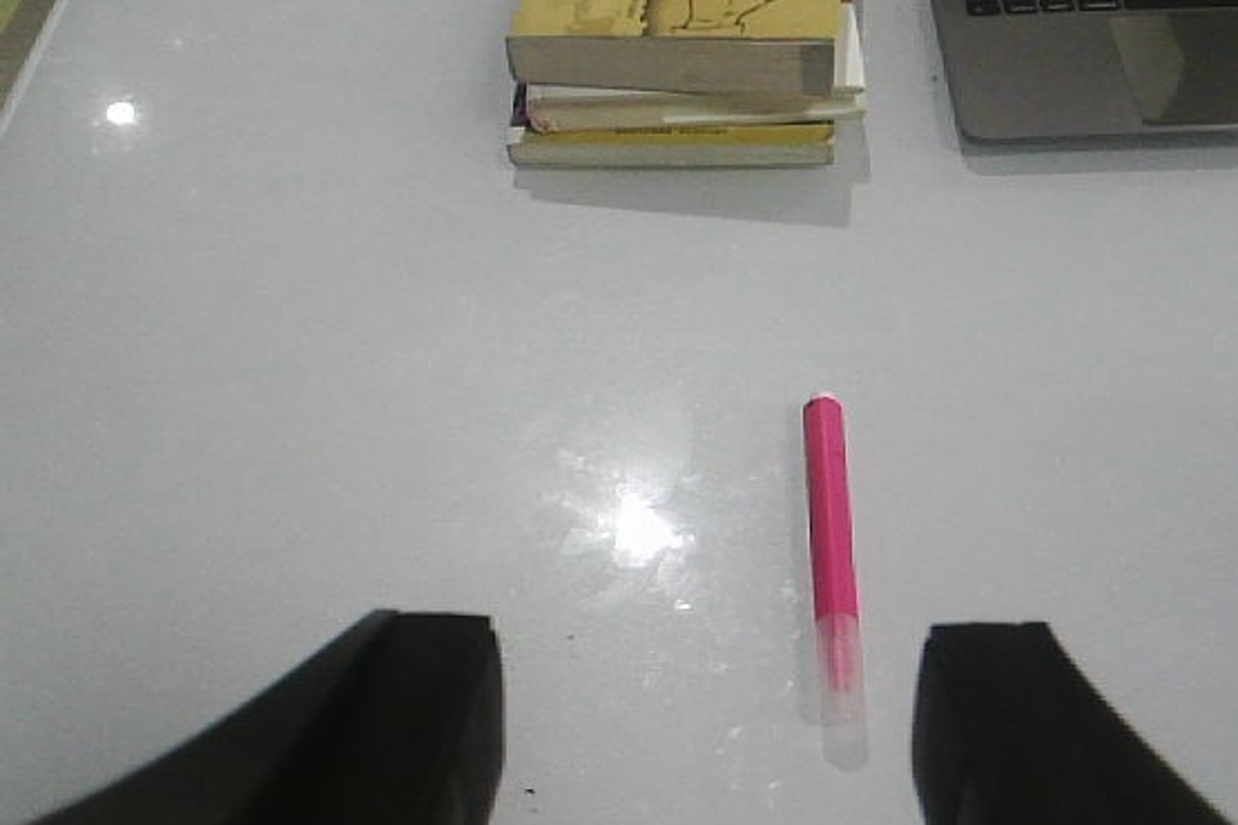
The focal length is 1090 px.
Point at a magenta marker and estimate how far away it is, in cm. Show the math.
Location: (830, 509)
Opposite edges: (823, 395), (843, 727)
Apparent size = √((843 − 823)² + (727 − 395)²) = 333 px
Actual size ≈ 12.6 cm
Distance from the camera = focal length × actual size / apparent size = 1090 × 12.6 / 333 = 41.2 cm
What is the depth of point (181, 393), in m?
0.453
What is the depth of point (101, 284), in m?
0.488
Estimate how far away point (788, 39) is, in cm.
46.9
